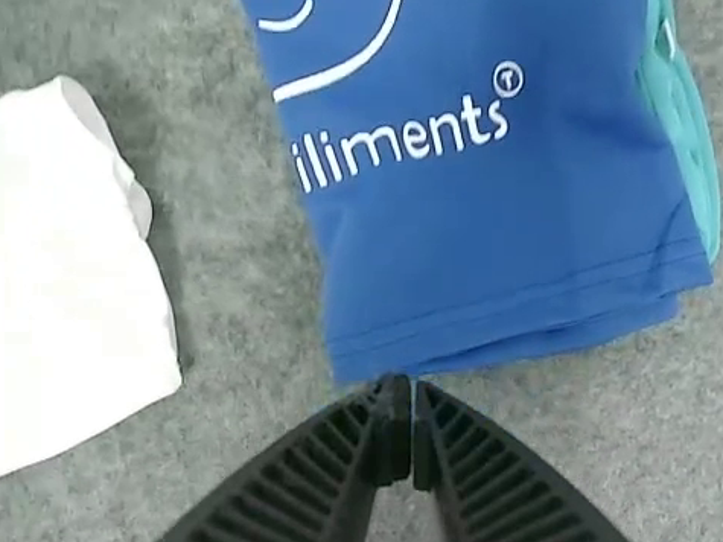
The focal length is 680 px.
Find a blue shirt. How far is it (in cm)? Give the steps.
Pixel: (484, 160)
Edge pixels: (296, 174), (647, 106)
Span in pixels = sqrt((647 - 296)^2 + (174 - 106)^2) = 358 px
Real span: about 13.2 cm
Distance = focal length * real span / span in pixels = 680 * 13.2 / 358 = 25.1 cm
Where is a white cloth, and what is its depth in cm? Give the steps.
Pixel: (66, 332)
Edge pixels: (68, 79), (68, 446)
Span in pixels = 446 - 79 = 367 px
Real span: about 14.5 cm
Distance = focal length * real span / span in pixels = 680 * 14.5 / 367 = 26.9 cm
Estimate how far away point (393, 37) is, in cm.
25.2
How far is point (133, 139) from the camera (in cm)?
28.4
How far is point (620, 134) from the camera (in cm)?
25.6
